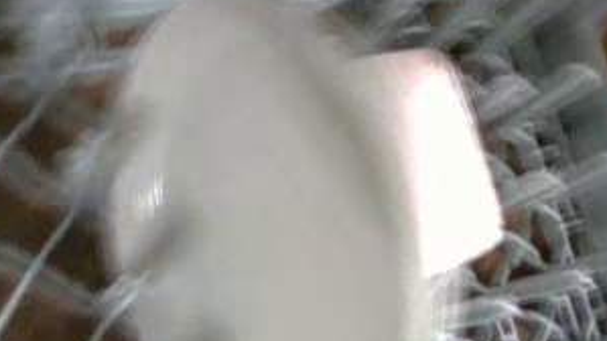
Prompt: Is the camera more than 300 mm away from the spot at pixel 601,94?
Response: Yes

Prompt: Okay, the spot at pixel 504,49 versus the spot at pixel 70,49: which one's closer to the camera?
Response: The spot at pixel 70,49

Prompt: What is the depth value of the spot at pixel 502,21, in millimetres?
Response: 449 mm

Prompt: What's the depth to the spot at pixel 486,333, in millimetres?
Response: 378 mm

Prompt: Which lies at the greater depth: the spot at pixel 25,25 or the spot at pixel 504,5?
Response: The spot at pixel 504,5

